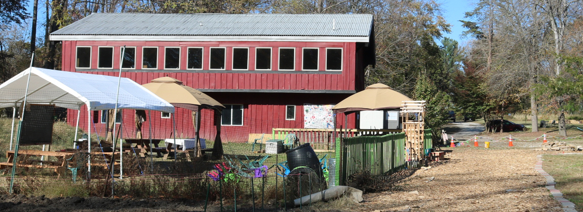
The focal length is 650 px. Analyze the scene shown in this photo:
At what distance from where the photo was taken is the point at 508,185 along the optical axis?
11906 mm

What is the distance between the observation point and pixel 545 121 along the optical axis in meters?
57.5

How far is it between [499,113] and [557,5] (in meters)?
11.1

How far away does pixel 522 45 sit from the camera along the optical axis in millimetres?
39626

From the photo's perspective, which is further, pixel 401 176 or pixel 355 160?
pixel 401 176

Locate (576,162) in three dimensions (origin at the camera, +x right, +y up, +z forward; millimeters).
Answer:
(7557, -1514, 16780)

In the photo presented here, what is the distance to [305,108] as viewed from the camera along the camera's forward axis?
28.3m

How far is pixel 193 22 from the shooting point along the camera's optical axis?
30.9 meters

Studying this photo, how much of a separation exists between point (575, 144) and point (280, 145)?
609 inches

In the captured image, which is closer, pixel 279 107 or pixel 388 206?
pixel 388 206

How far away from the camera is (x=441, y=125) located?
2756cm

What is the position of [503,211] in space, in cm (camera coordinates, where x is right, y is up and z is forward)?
(283, -141, 859)

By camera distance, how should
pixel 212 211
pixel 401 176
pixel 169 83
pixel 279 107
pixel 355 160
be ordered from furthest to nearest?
pixel 279 107
pixel 169 83
pixel 401 176
pixel 355 160
pixel 212 211

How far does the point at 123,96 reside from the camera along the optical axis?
13.1m

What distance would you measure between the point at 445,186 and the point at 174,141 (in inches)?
302

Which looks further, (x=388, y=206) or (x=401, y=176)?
(x=401, y=176)

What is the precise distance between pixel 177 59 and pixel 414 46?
20.3m

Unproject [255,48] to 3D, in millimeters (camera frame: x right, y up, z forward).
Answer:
(-1499, 2460, 28239)

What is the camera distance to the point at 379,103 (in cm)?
1855

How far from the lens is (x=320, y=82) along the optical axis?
27692 millimetres

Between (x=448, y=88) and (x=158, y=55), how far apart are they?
35880 millimetres

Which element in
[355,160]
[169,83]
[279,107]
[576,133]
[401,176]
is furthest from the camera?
[576,133]

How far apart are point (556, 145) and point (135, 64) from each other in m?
17.9
